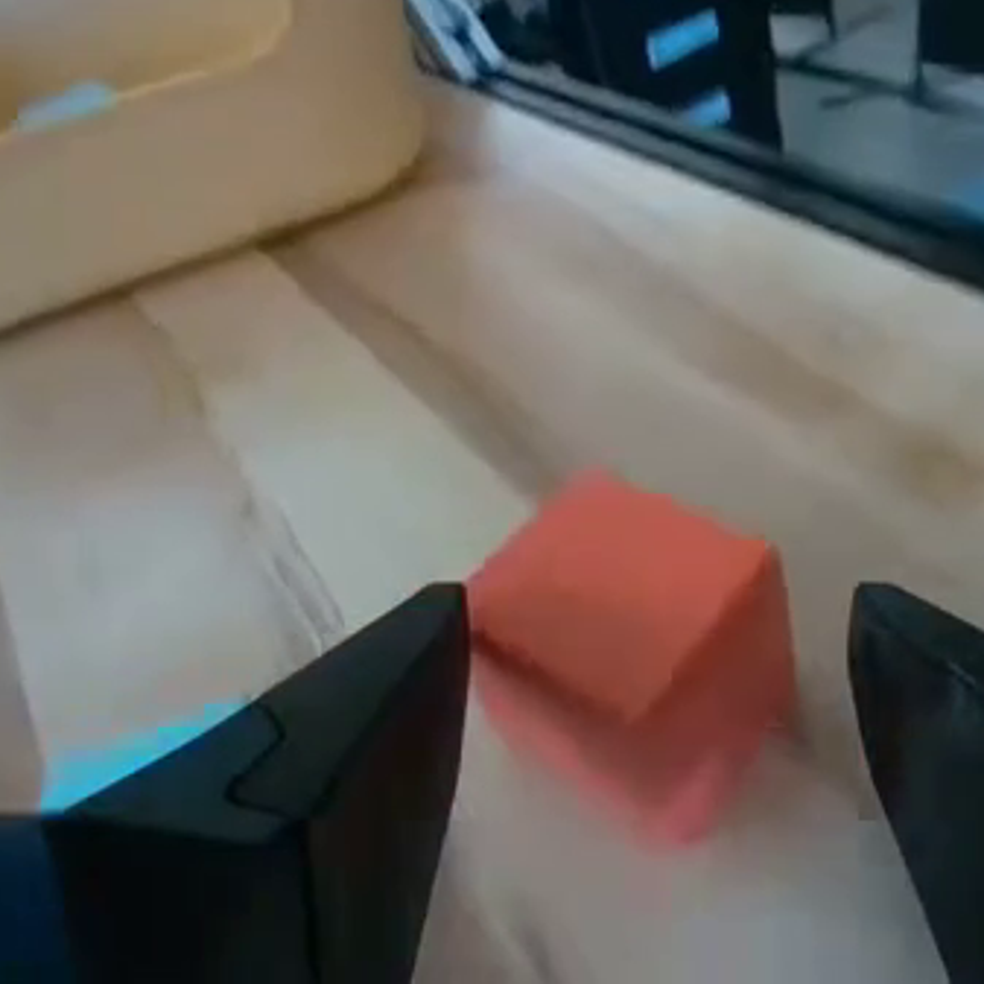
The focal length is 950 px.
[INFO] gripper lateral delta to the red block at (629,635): Left by 0.5 centimetres.
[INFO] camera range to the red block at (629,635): 10.4 centimetres.
